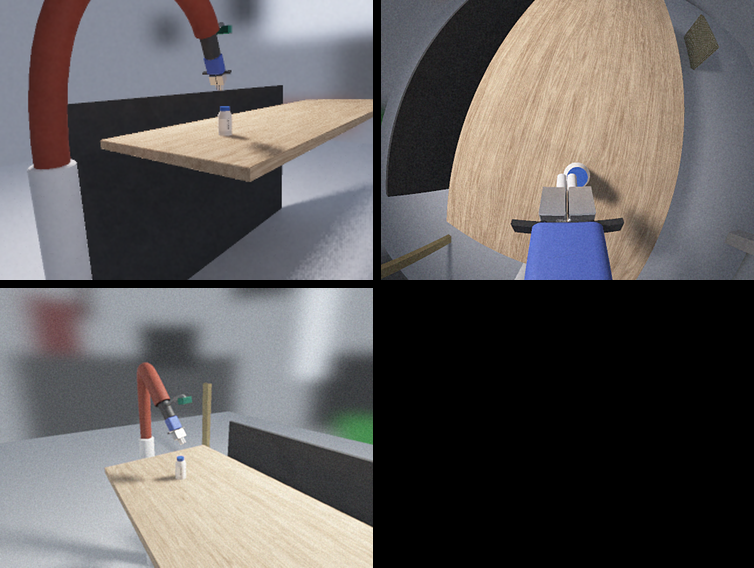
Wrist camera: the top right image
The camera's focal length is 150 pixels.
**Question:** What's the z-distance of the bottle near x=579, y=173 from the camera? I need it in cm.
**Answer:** 20.7 centimeters.

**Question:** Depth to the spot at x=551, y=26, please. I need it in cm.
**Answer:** 35.8 centimeters.

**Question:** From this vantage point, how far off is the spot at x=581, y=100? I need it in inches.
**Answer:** 12.5 inches.

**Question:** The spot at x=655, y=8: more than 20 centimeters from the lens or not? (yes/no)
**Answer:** Yes.

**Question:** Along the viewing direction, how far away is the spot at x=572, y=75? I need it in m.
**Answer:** 0.327 meters.

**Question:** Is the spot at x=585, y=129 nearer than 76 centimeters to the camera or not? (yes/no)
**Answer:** Yes.

